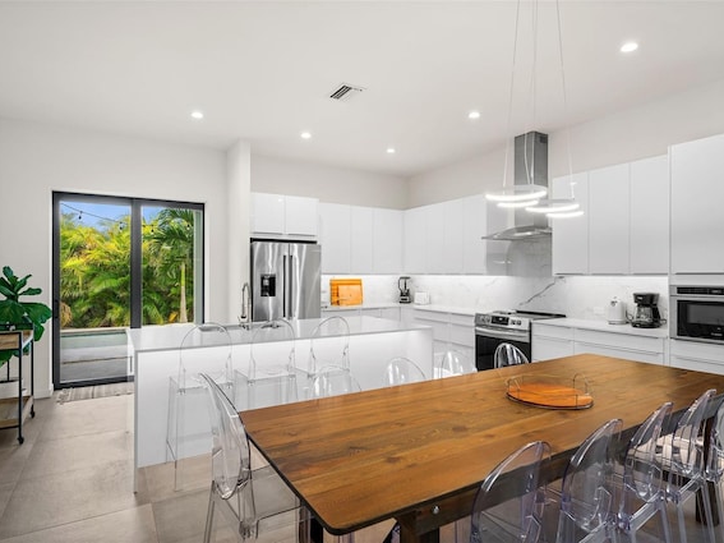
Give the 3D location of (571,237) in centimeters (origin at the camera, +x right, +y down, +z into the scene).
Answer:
(213, -35, 447)

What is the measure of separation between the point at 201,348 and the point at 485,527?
2.32 meters

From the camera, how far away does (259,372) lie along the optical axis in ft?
10.8

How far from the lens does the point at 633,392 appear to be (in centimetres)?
225

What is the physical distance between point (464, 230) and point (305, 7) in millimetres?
3730

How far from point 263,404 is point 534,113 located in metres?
3.76

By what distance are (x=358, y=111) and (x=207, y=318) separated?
3.25 meters

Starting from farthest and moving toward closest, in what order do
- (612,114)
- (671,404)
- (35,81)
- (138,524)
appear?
(612,114) > (35,81) > (138,524) > (671,404)

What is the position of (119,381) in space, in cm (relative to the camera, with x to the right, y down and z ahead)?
(-301, 136, 543)

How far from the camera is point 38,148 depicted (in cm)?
474

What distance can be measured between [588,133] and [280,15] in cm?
346

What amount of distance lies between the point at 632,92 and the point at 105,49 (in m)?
4.32

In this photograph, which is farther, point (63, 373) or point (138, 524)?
point (63, 373)

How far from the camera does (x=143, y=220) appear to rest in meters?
5.50

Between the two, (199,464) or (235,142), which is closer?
(199,464)

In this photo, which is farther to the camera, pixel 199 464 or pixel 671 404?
pixel 199 464

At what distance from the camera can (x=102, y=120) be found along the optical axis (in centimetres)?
464

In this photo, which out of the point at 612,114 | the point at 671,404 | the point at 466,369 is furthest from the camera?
the point at 612,114

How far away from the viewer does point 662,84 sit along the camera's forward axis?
3.73m

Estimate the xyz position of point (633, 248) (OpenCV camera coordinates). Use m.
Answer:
(2.45, -0.21, 3.96)

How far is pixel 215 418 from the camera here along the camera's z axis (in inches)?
76.7

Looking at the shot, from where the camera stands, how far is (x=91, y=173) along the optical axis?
500cm

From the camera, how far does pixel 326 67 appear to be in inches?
136
